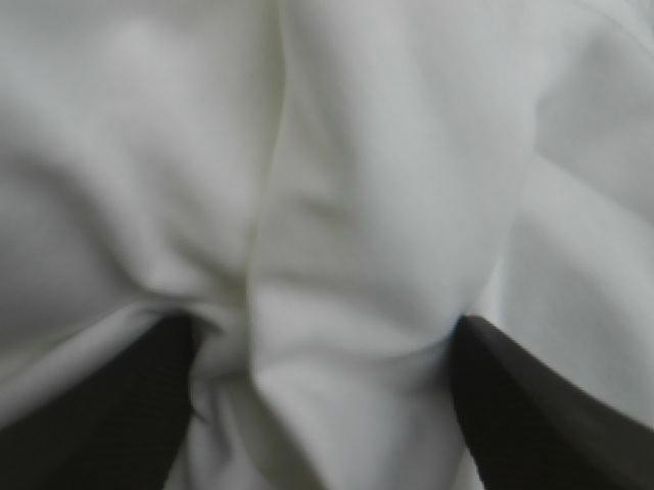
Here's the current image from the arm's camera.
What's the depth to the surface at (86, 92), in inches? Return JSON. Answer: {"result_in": 4.1}
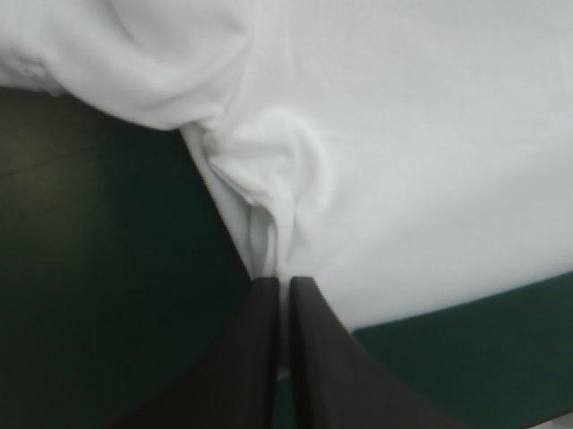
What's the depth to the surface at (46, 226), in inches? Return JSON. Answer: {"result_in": 5.6}
